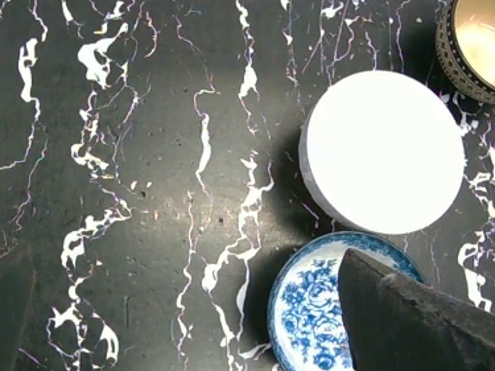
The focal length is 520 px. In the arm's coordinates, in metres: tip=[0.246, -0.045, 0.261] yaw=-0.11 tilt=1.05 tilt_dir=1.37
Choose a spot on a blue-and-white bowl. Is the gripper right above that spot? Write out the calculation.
Blue-and-white bowl: pixel (309, 336)
Going straight down, the gripper lands at: (142, 267)
Offset right in the picture ~ 0.124 m
Offset up in the picture ~ -0.051 m
Picture right, in the arm's axes = (cos(yaw), sin(yaw)) = (cos(-0.11), sin(-0.11)) = (0.994, -0.110)
Picture up, in the arm's axes = (-sin(yaw), cos(yaw)) = (0.110, 0.994)
Move = offset right * picture right + offset up * picture up = 0.124 * (0.994, -0.110) + (-0.051) * (0.110, 0.994) = (0.118, -0.064) m
Goal = tip + move = (0.246, -0.045) + (0.118, -0.064) = (0.364, -0.109) m
Distance to move = sqrt(0.118**2 + (-0.064)**2) = 0.134 m
Lined up (within 0.02 m)? 0.134 >= 0.02, so no
